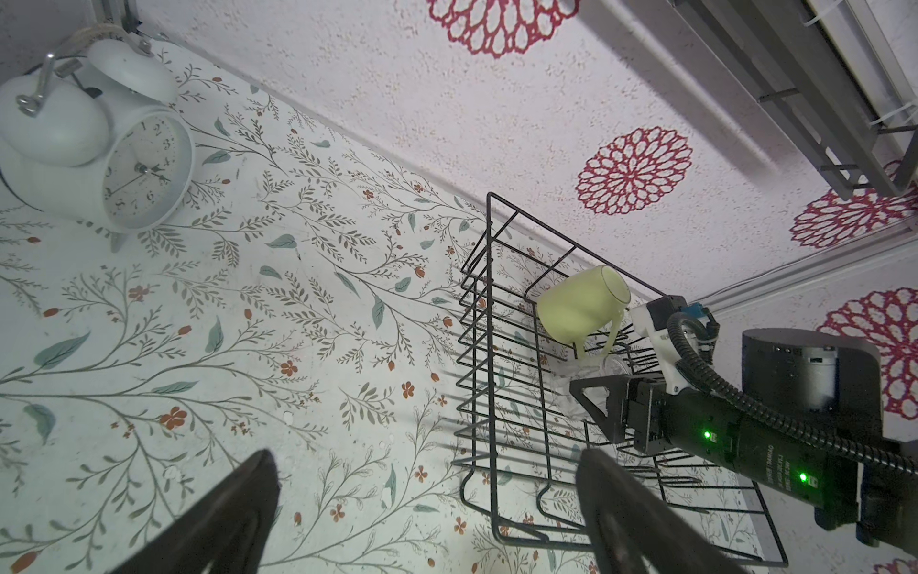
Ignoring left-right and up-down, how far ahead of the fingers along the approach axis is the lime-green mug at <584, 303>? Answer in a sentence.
The forward offset of the lime-green mug at <584, 303> from the gripper's fingertips along the tool axis is 12.2 inches.

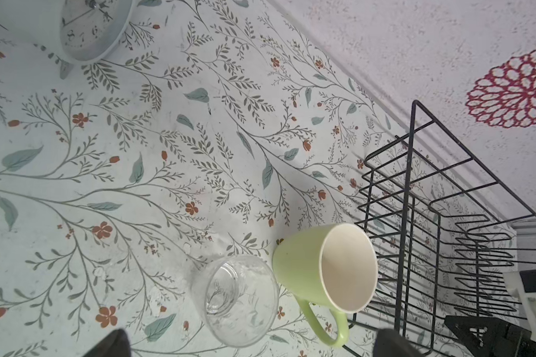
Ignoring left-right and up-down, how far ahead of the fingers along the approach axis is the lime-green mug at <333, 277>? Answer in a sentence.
The forward offset of the lime-green mug at <333, 277> from the gripper's fingertips along the tool axis is 6.6 inches.

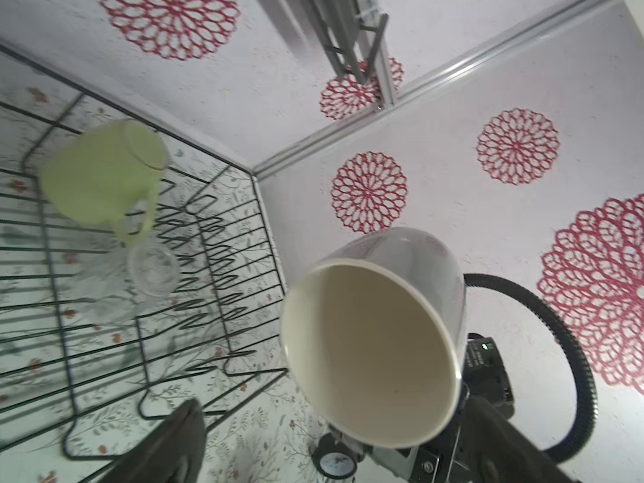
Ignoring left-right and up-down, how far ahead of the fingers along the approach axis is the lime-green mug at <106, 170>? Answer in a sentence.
The forward offset of the lime-green mug at <106, 170> from the gripper's fingertips along the tool axis is 9.0 inches.

